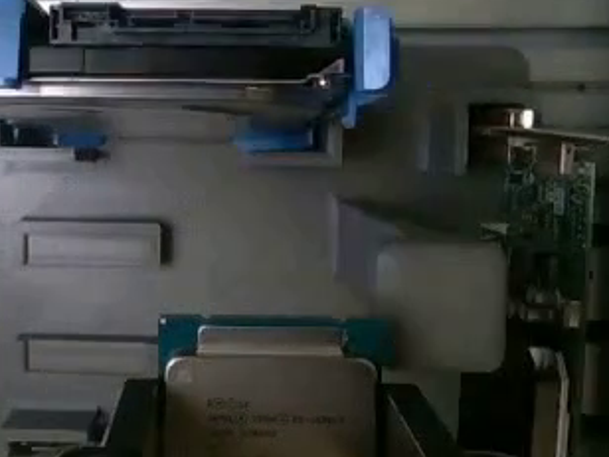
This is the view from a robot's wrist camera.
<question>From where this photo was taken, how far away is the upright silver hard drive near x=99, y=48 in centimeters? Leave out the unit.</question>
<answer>15.4</answer>
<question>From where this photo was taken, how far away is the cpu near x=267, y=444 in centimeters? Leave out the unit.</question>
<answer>14.0</answer>
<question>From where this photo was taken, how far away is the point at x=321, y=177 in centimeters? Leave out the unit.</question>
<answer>30.9</answer>
